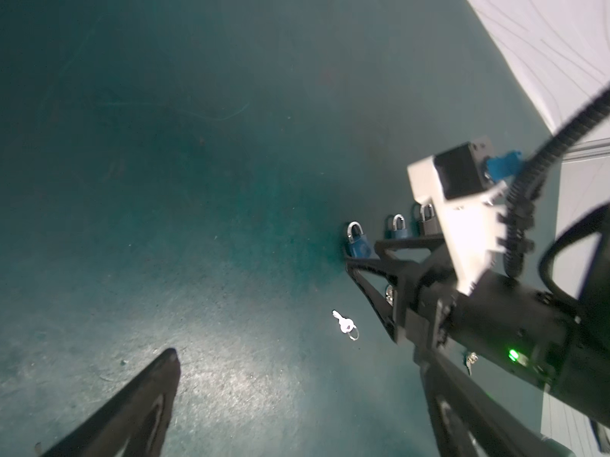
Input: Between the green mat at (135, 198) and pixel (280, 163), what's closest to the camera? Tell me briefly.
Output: The green mat at (135, 198) is nearer.
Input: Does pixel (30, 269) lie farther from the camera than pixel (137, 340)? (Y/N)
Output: N
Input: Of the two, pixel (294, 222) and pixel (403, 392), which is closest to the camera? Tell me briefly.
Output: Pretty sure it's pixel (294, 222).
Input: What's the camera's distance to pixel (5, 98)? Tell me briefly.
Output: Maybe 14.3 centimeters.
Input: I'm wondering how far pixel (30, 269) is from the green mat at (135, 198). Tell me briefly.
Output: 6.8 centimeters
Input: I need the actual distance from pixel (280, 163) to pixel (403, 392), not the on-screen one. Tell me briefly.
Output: That's roughly 30.5 centimeters.
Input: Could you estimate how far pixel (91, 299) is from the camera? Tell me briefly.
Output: Pixel (91, 299) sits about 16.6 centimeters away.
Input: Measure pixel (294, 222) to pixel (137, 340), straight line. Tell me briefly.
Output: 15.0 centimeters or so.
